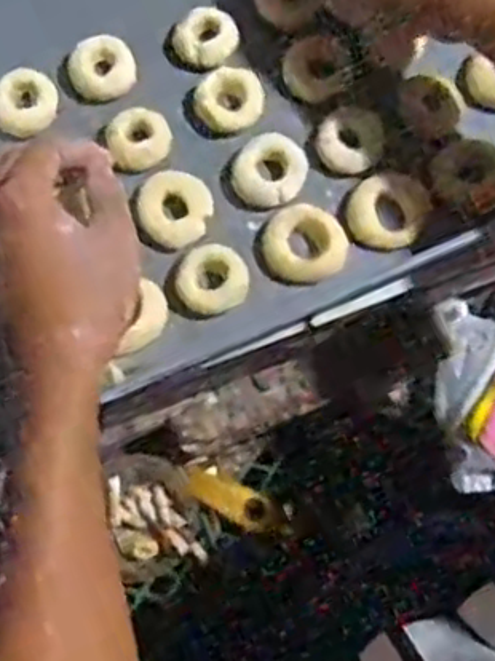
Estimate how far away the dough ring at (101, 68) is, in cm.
57.0
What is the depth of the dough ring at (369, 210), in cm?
56.5
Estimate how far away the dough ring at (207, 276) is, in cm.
55.2
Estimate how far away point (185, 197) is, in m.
0.551
